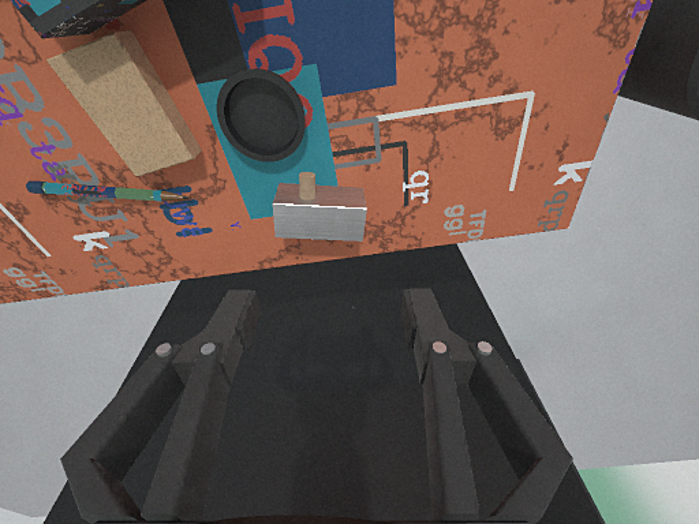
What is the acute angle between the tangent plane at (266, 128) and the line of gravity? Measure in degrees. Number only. 90
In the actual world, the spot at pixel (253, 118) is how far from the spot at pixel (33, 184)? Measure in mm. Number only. 159
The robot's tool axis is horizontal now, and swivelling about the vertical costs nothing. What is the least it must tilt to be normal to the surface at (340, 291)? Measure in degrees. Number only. 0
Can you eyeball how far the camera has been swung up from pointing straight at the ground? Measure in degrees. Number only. 39
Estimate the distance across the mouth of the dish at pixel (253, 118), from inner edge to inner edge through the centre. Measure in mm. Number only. 43
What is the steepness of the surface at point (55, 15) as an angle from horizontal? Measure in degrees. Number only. 0
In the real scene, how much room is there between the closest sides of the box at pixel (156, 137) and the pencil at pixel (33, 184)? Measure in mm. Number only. 15
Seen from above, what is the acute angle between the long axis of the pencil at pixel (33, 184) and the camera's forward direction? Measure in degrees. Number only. 82
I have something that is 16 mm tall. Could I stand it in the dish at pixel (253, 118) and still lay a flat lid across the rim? No
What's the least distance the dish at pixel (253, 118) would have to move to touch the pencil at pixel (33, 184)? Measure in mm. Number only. 56
